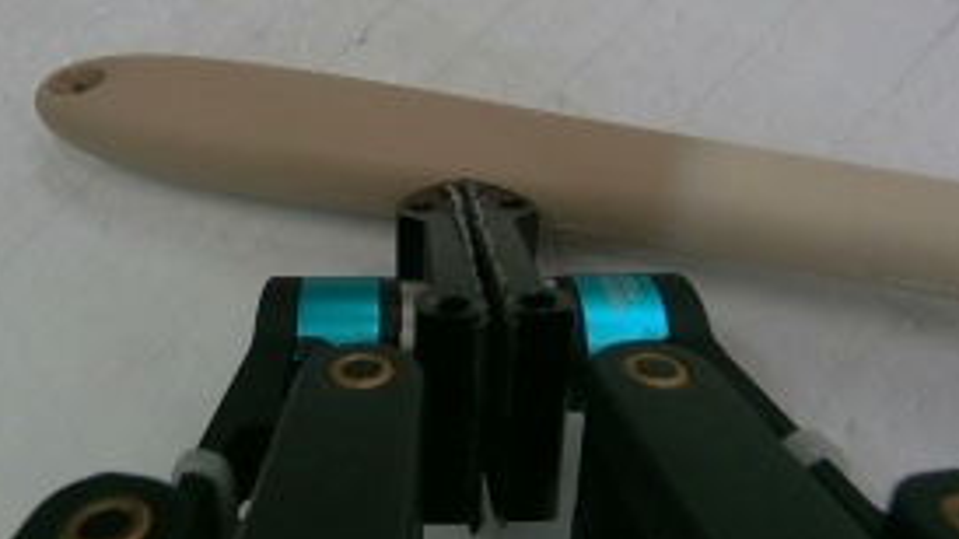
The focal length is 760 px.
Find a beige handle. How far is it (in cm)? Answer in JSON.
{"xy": [281, 134], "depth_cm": 11.1}
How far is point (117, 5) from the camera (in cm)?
17.5
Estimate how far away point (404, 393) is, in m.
0.065
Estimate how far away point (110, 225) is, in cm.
14.3
